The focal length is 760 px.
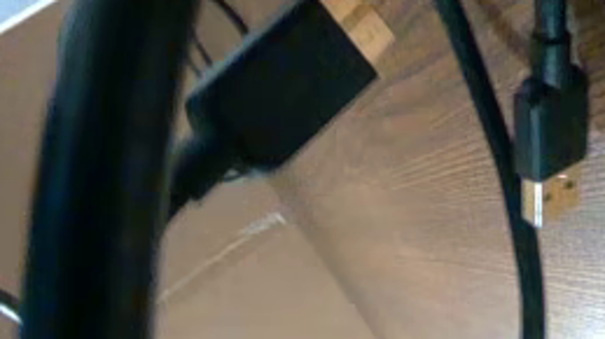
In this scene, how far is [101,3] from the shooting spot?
0.151ft

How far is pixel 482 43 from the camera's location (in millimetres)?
175

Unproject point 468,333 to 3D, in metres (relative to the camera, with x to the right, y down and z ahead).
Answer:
(0.095, 0.093, 0.429)

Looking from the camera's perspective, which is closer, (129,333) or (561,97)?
(129,333)

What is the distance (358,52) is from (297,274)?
3.123ft

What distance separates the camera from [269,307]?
1.034 metres

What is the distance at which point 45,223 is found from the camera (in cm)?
4.6

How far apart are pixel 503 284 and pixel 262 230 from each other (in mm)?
755

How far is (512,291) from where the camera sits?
0.950 feet

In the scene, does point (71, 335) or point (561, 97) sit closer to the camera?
point (71, 335)

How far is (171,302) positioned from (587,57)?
933mm

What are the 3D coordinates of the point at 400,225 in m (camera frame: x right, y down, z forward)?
(0.054, 0.030, 0.408)

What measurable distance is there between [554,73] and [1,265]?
3.212 feet

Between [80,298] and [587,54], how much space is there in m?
0.117

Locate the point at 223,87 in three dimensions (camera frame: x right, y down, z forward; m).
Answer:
(-0.010, -0.011, 0.098)

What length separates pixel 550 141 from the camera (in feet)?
0.455

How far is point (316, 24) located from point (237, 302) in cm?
95.6

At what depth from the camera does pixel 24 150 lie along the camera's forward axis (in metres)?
1.023

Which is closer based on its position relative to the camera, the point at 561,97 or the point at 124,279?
the point at 124,279

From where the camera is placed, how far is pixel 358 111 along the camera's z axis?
333mm

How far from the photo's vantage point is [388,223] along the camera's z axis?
43.1 cm
